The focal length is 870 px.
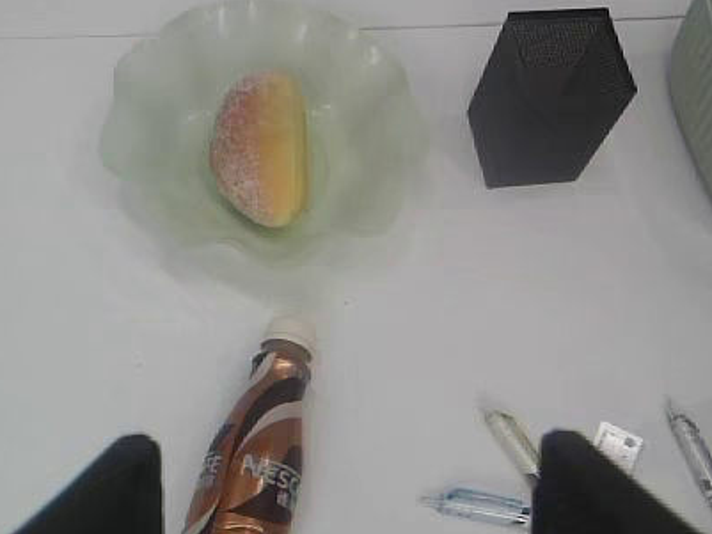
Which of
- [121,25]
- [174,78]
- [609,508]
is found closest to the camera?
[609,508]

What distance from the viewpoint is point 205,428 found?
0.54 m

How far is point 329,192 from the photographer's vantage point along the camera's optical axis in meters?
0.63

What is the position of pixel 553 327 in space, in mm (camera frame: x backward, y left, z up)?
(-605, -135, -42)

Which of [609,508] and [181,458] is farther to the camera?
[181,458]

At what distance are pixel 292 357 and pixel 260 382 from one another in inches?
0.97

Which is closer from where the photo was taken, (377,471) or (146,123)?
(377,471)

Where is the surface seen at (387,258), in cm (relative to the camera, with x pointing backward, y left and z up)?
(-61.4, -2.2, 0.6)

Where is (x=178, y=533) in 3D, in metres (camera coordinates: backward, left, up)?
(-0.512, 0.104, -0.156)

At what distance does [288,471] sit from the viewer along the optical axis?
48.6cm

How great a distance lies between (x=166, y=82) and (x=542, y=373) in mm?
328

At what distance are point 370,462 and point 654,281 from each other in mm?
249

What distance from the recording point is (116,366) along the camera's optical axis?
0.55 meters

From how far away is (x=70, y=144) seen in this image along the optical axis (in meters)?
0.62

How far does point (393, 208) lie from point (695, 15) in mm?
279

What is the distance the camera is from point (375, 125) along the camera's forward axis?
62.9 centimetres

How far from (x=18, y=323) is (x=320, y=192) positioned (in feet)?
0.73

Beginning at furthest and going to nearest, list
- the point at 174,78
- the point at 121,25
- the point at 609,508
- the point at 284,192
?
the point at 121,25 → the point at 174,78 → the point at 284,192 → the point at 609,508

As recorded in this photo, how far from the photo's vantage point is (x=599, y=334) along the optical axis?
60.8cm

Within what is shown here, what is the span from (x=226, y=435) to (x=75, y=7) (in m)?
0.38

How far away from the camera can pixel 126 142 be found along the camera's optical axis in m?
0.57

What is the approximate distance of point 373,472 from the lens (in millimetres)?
543

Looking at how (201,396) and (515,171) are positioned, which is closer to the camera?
(201,396)
